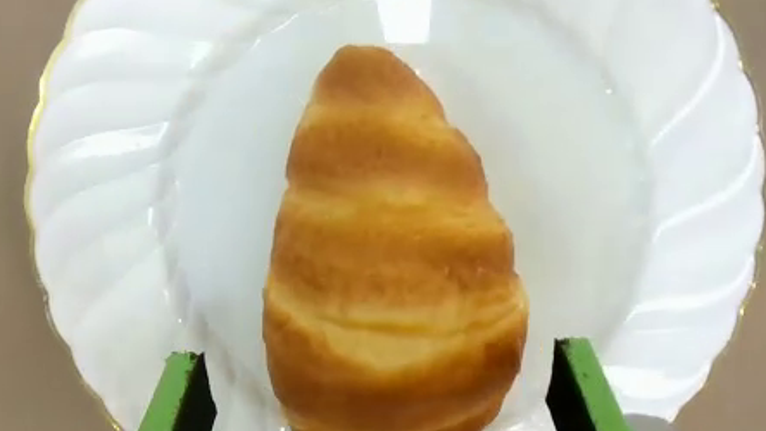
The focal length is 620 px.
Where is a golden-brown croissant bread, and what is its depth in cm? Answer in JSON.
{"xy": [394, 299], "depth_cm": 13.8}
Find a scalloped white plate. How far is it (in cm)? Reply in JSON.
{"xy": [571, 43], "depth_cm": 16.2}
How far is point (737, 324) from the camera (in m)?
0.187
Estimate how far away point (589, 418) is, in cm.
10.6
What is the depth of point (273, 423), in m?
0.189
